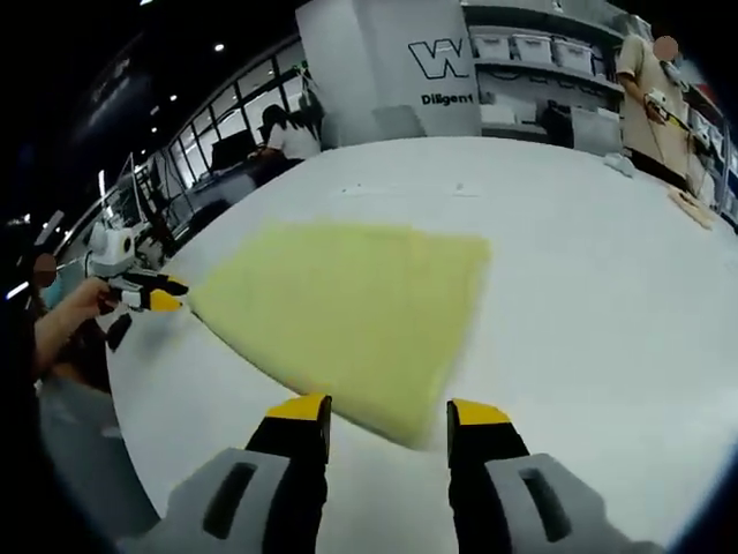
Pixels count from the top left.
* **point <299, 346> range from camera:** 0.195 m
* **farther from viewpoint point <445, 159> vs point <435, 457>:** Point <445, 159>
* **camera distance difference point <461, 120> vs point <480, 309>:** 1.718 m
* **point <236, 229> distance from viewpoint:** 0.473 m
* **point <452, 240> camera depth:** 0.261 m
